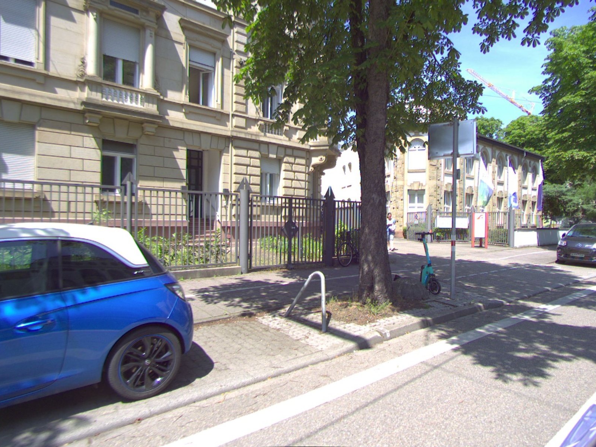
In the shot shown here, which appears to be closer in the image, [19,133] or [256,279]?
[256,279]

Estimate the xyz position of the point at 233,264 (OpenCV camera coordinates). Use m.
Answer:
(-1.59, 0.98, 9.27)

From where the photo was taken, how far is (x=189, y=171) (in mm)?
16527

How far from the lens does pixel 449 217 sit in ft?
70.9

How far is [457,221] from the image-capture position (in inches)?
854

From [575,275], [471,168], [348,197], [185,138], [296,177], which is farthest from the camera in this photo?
[348,197]

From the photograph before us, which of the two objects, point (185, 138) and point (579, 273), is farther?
point (185, 138)

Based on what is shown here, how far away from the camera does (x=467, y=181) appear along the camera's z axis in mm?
27823

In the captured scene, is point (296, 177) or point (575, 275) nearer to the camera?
point (575, 275)

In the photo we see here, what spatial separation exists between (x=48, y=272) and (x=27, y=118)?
11098 mm

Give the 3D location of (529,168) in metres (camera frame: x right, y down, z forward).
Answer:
(22.72, -5.18, 35.52)

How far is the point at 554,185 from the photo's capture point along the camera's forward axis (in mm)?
41466

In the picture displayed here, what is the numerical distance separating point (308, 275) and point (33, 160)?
938 cm

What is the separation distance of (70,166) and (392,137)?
1076 cm

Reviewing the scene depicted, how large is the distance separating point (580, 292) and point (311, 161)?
40.4ft

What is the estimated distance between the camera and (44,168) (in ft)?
38.4

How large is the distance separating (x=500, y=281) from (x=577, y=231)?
345 inches

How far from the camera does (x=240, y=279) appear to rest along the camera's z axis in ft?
27.8

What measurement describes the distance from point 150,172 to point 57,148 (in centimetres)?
286

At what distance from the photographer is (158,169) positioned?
1381 centimetres

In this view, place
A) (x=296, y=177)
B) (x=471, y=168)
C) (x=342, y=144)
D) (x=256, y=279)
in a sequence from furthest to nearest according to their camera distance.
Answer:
(x=471, y=168), (x=296, y=177), (x=256, y=279), (x=342, y=144)

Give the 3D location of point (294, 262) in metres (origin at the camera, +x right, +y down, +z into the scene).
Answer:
(-0.11, 1.06, 10.42)

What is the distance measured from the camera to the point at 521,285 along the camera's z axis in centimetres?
906
